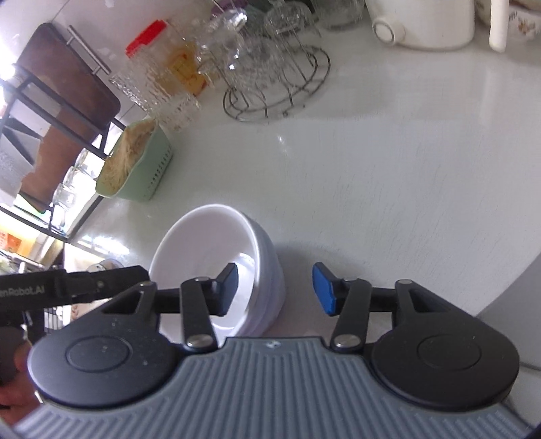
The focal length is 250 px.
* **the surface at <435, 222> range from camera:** 0.169 meters
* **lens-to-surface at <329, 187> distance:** 0.225 meters
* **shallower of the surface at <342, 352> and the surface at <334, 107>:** the surface at <342, 352>
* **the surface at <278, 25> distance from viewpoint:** 0.266 meters
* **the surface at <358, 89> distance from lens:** 0.258 meters
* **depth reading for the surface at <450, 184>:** 0.173 meters
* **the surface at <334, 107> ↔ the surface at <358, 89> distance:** 0.039 meters
